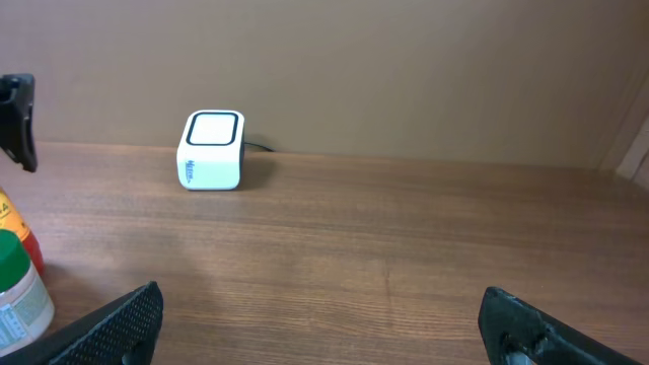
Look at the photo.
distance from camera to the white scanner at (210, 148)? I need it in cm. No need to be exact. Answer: About 48 cm.
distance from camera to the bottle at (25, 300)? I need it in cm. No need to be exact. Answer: About 24 cm.
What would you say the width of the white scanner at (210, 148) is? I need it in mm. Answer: Maybe 91 mm.
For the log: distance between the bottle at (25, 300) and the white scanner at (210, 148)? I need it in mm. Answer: Around 281 mm, point to point.
